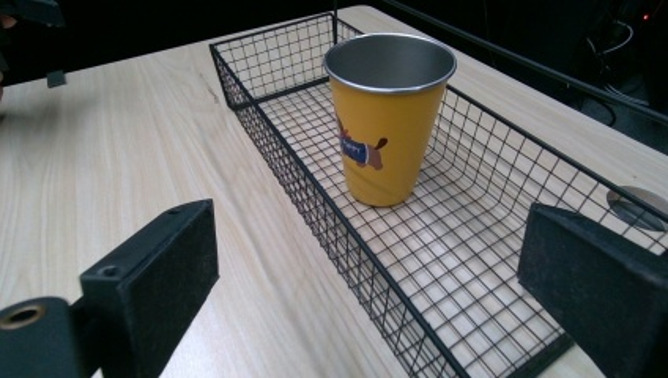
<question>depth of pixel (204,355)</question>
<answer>20.9 cm</answer>
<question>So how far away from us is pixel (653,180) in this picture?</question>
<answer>29.6 cm</answer>
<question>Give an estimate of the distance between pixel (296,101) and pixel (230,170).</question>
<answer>13.0 cm</answer>
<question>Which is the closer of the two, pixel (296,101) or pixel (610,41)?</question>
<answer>pixel (296,101)</answer>
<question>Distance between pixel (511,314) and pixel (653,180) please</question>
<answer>20.3 cm</answer>
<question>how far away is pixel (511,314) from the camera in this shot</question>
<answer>21.7 cm</answer>
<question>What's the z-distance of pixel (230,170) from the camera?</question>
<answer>32.6 cm</answer>
